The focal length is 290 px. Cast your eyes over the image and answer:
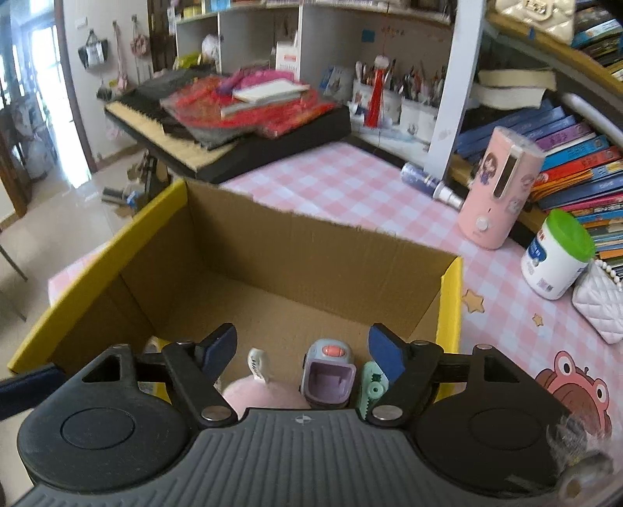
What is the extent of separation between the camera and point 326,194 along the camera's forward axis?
428 millimetres

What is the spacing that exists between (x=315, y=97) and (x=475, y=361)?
0.607 m

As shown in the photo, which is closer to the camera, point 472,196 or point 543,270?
point 543,270

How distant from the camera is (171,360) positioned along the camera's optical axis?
0.076 metres

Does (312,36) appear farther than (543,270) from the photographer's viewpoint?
Yes

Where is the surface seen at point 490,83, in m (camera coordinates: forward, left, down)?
(0.329, -0.302, -0.282)

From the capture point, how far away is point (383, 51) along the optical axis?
63.8cm

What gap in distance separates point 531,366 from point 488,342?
0.069 m

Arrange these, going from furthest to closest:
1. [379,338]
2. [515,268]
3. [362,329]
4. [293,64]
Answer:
1. [293,64]
2. [515,268]
3. [362,329]
4. [379,338]

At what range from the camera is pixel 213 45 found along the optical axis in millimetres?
884

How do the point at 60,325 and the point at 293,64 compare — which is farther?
the point at 293,64

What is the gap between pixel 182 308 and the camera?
0.279m

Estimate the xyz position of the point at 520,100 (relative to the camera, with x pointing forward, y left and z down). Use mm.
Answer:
(300, -336, -244)

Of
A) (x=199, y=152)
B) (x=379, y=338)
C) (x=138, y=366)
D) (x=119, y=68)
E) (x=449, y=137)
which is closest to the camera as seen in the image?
(x=138, y=366)

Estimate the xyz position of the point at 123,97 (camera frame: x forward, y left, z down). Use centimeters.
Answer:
(85.1, 70.1, -63.5)

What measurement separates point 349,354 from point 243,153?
372 millimetres

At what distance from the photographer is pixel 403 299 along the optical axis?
0.228 meters

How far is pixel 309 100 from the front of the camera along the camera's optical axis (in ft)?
1.774

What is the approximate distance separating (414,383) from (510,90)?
479mm

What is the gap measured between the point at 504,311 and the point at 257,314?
293 mm

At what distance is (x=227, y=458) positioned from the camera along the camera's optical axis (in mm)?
44

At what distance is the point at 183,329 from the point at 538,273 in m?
0.441

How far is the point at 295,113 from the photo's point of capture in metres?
0.499
